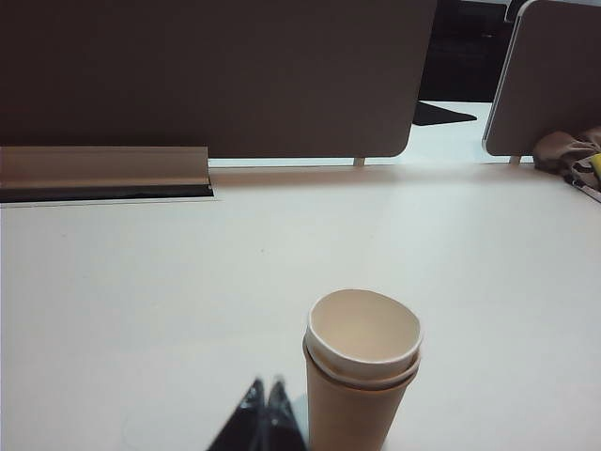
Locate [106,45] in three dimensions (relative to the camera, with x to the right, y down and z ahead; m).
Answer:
(-0.308, -0.276, 0.654)

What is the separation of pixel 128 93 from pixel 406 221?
0.494 m

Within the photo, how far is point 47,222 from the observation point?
577mm

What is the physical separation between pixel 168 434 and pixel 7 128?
1.955 feet

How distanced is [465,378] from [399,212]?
1.159 ft

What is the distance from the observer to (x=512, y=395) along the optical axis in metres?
0.376

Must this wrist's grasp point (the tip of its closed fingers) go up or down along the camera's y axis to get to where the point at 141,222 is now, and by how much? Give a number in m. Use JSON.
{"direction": "up", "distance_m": 0.044}

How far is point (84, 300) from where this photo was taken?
1.444 feet

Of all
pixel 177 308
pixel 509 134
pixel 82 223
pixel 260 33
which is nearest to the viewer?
pixel 177 308

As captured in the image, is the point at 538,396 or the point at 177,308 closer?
the point at 538,396

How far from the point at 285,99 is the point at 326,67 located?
9.3 centimetres

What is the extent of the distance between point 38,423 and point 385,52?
2.449 feet

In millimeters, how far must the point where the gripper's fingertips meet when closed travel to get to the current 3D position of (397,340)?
202

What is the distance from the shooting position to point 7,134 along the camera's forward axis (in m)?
0.673

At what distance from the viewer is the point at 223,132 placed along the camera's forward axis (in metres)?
0.772

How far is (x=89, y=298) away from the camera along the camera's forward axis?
1.457ft

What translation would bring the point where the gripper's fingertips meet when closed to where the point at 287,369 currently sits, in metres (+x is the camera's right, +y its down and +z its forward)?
(-0.009, 0.089, 0.284)

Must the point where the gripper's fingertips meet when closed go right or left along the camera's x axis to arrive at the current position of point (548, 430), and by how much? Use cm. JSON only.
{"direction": "right", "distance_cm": 20.3}

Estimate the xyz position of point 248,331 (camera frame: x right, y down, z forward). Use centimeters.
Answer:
(-5.9, 10.3, 41.9)

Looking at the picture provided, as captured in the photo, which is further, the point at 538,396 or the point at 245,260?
the point at 245,260

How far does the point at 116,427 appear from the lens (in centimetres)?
31.5

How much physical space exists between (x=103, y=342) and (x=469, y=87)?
8.205 ft

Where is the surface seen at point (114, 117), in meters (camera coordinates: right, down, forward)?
(-0.321, -0.180, 0.708)

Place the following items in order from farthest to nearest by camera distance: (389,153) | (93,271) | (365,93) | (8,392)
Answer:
(389,153) > (365,93) > (93,271) > (8,392)

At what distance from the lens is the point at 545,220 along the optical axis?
72.7 centimetres

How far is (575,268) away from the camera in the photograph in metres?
0.590

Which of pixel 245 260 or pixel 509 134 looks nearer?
pixel 245 260
